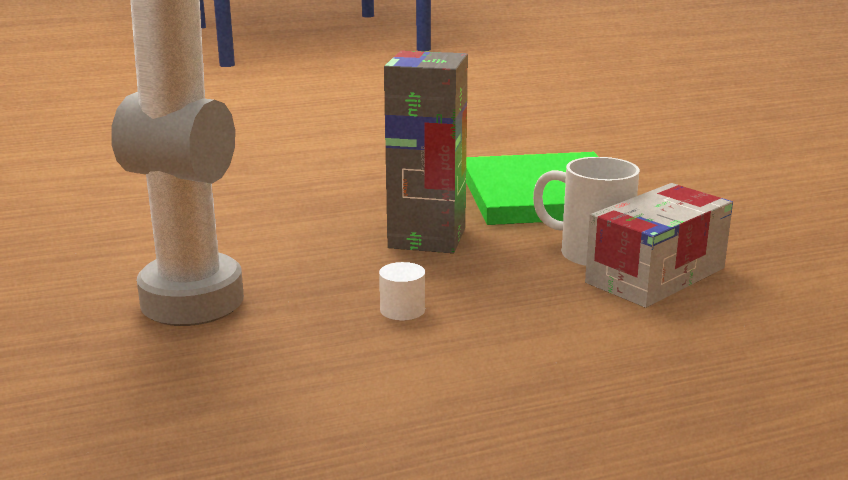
Prompt: In this picture, how far from the camera is the surface at (x=377, y=135), in centimeters? Leave out the unit.
Response: 136.9

Prompt: What is the distance between the camera and the cylinder at pixel (x=402, y=291), in centimeters? Leave out the unit.
Response: 84.9

Prompt: Is distance camera to the mug at pixel (x=586, y=197) smaller than 160 centimetres? Answer yes or no.
Response: Yes

Prompt: How much farther off is the surface at (x=309, y=57) than the box at pixel (x=657, y=243), in centimeters? Leave out the unit.
Response: 96.7

